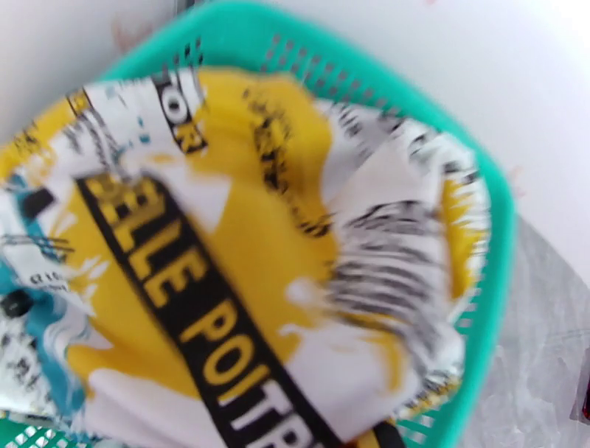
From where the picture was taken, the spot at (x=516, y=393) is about 26.1 cm away.
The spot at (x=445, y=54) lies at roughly 20.9 cm from the camera.
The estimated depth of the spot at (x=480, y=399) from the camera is 24.6 cm.
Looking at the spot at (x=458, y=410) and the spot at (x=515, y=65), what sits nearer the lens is the spot at (x=458, y=410).
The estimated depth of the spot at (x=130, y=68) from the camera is 13.1 cm.
